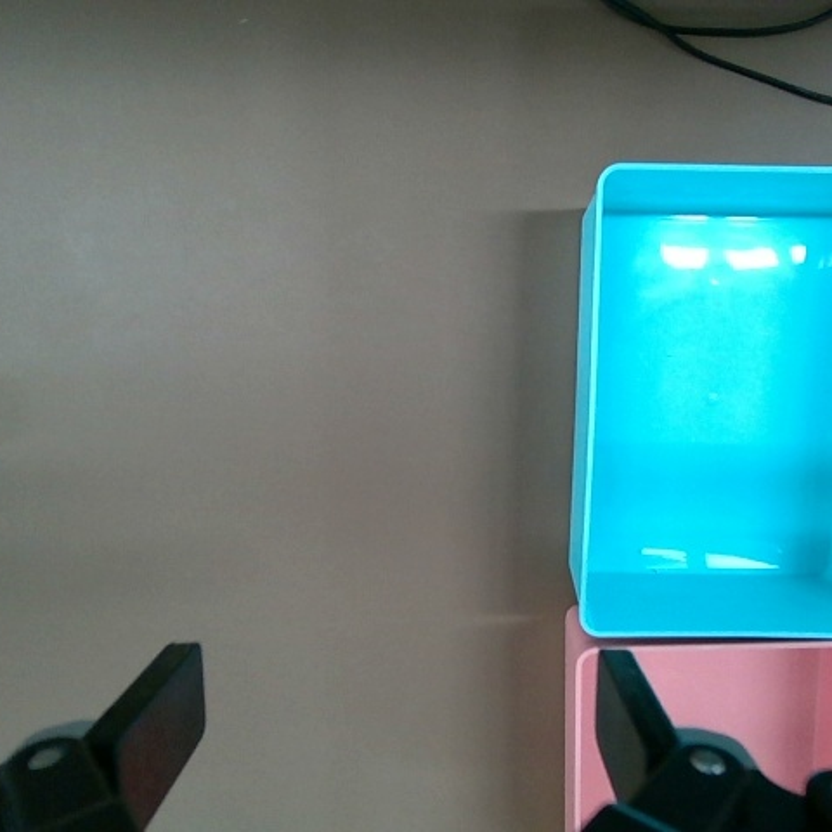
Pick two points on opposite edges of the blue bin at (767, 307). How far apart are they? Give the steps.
Real size ≈ 32.0 cm
Edges: (759, 635), (775, 167)
Size in pixels = sqrt((775 - 759)^2 + (635 - 167)^2) = 468 px
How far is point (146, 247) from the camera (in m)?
0.538
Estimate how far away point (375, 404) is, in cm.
55.3
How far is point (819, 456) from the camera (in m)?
0.554
